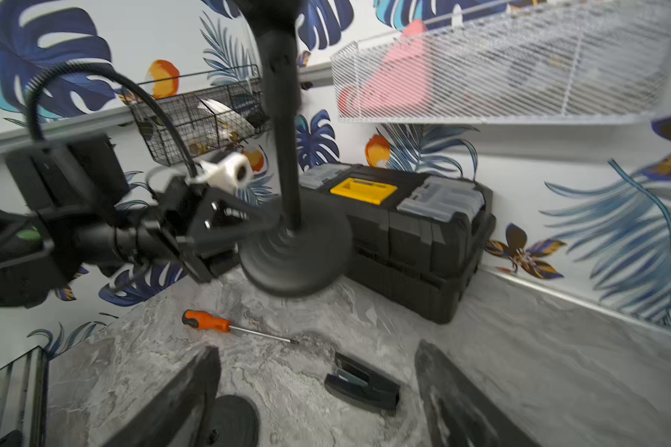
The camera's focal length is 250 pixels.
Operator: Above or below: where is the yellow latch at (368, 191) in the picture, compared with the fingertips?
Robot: Above.
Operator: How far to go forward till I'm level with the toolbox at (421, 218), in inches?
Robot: 11.2 inches.
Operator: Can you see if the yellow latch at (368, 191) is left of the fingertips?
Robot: No.
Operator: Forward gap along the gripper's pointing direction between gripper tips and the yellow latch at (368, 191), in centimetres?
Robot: 40.7 centimetres.
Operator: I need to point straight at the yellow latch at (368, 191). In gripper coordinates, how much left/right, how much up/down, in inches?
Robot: Right: 3.5 inches and down: 3.8 inches.
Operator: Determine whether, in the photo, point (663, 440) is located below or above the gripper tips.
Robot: Below.
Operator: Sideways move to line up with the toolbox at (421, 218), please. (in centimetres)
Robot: Right: 15.1 centimetres.
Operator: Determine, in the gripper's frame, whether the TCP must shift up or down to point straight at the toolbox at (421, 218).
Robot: Down.
